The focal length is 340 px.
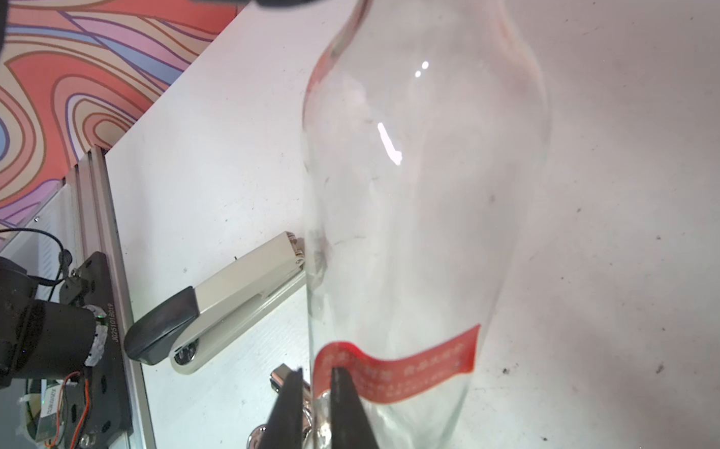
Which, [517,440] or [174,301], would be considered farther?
[174,301]

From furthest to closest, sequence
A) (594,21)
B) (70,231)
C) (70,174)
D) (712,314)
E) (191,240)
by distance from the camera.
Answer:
(70,174) → (70,231) → (191,240) → (594,21) → (712,314)

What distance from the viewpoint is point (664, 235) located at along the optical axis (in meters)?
0.208

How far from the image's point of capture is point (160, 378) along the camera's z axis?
0.970 ft

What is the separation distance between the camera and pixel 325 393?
0.217 m

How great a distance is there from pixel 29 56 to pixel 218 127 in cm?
27.7

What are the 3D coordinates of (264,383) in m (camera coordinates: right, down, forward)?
(-0.073, 0.110, 0.258)

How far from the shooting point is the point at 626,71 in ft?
0.803

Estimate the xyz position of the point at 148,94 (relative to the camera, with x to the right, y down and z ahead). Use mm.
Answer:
(-338, -193, 493)

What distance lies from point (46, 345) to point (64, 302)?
101mm

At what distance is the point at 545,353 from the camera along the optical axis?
8.18 inches

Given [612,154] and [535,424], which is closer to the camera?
[535,424]

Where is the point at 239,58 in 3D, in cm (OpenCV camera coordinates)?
(-16.3, -20.8, 42.6)

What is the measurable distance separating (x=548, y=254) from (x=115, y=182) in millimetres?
507

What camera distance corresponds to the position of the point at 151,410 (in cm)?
28.8

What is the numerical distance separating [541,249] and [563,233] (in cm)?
1.6

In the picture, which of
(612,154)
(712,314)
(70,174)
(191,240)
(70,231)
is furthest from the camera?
(70,174)

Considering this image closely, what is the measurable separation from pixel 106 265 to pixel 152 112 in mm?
222

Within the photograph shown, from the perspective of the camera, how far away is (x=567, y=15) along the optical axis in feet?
0.899

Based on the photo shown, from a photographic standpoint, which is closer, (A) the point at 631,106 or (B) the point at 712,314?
(B) the point at 712,314

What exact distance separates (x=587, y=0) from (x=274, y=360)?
1.150ft

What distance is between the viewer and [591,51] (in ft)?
0.847

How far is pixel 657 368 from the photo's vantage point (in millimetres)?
191
